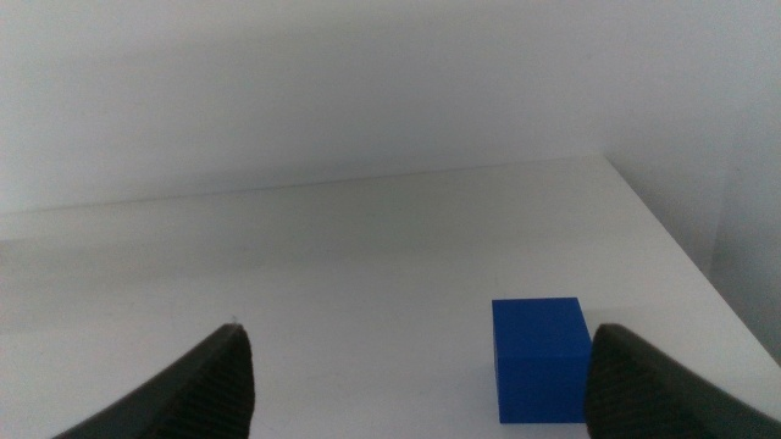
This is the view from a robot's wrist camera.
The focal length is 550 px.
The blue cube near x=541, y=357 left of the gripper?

No.

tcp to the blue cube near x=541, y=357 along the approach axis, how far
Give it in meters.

~0.144 m.

